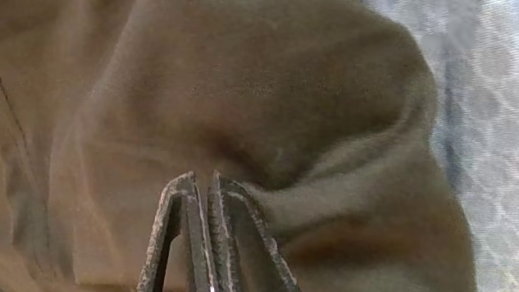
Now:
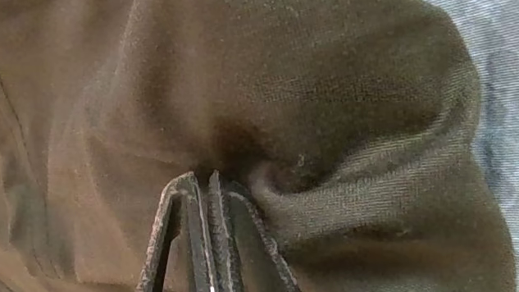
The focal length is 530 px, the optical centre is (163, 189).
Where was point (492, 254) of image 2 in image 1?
[451, 235]
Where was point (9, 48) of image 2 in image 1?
[16, 62]
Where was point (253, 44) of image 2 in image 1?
[240, 53]
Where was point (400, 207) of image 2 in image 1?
[369, 193]
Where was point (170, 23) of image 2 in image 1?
[167, 35]
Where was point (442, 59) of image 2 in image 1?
[402, 67]
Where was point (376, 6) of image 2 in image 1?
[345, 20]
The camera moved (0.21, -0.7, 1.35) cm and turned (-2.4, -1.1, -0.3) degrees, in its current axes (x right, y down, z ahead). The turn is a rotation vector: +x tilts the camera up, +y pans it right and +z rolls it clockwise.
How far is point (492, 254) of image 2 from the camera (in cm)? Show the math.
Same point in image 1: (451, 235)
Lens distortion: small
Corrected for the turn = (451, 235) rotated by (2.4, 1.1, 0.3) degrees = (463, 215)
Parallax in y = 215 - 254 = -39 px
Pixels from centre = 215 - 189 = 26 px
Depth = (focal length * move down - pixels from centre * move ahead) / parallax = (530 * (-0.7) - 26 * 1.35) / (-39) = (-371 - 35.1) / (-39) = -406.1 / (-39) = 10.4 cm
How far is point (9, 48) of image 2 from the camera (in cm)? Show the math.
Same point in image 1: (16, 62)
Lens distortion: small
Corrected for the turn = (16, 62) rotated by (2.4, 1.1, 0.3) degrees = (26, 38)
Parallax in x = 26 - 9 = 17 px
Pixels from centre = 26 - 163 = -137 px
Depth = (focal length * move right - pixels from centre * move ahead) / parallax = (530 * 0.21 - (-137) * 1.35) / 17 = (111.3 - (-184.95)) / 17 = 296.25 / 17 = 17.4 cm
